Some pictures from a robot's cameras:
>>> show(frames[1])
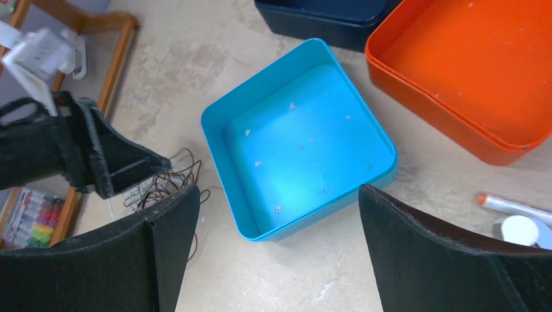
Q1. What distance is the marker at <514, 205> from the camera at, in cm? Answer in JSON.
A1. {"estimate_cm": 25.7}

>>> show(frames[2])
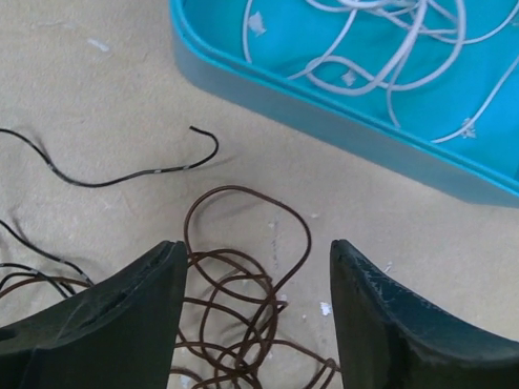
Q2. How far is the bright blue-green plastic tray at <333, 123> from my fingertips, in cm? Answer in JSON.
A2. {"estimate_cm": 5.9}

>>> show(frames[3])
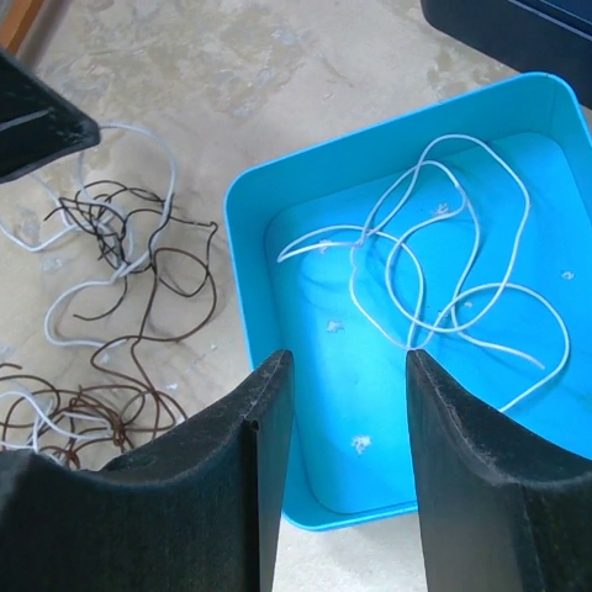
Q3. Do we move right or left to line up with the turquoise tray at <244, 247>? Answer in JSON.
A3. {"estimate": "left"}

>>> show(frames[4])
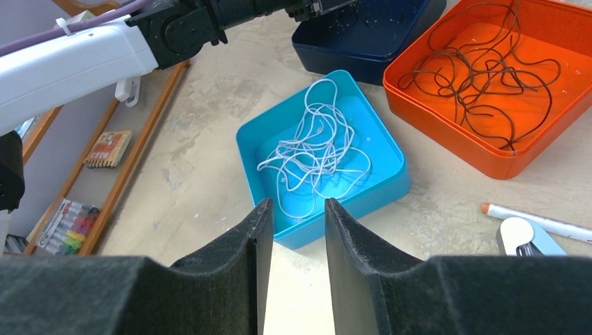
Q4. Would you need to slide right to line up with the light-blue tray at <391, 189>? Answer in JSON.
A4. {"estimate": true}

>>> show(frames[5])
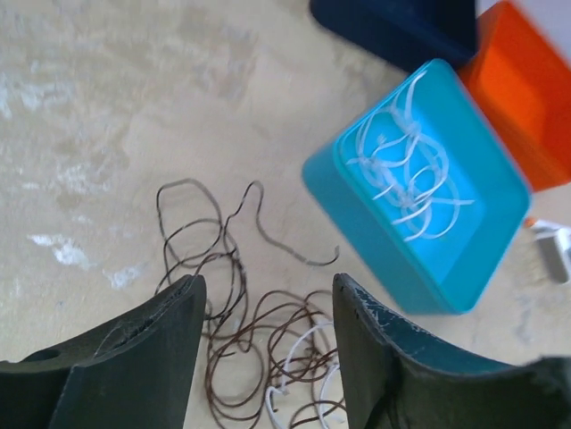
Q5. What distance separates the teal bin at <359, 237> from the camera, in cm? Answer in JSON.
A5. {"estimate_cm": 33.5}

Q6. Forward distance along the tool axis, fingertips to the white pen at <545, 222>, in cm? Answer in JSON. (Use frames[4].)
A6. {"estimate_cm": 5.9}

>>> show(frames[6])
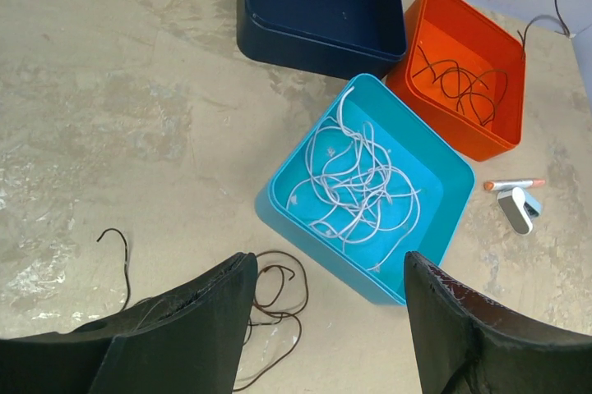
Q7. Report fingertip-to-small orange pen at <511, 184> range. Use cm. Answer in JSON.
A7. {"estimate_cm": 43.4}

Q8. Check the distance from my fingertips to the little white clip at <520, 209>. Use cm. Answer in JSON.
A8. {"estimate_cm": 40.9}

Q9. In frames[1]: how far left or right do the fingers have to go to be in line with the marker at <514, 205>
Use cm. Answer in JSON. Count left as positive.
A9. {"left_cm": -21.6}

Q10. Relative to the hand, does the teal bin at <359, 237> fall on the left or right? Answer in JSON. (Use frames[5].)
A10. {"estimate": "right"}

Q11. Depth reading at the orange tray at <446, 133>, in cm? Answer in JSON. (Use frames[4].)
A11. {"estimate_cm": 33.8}

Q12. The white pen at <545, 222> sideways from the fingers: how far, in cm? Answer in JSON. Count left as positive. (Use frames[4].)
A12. {"left_cm": -23.4}

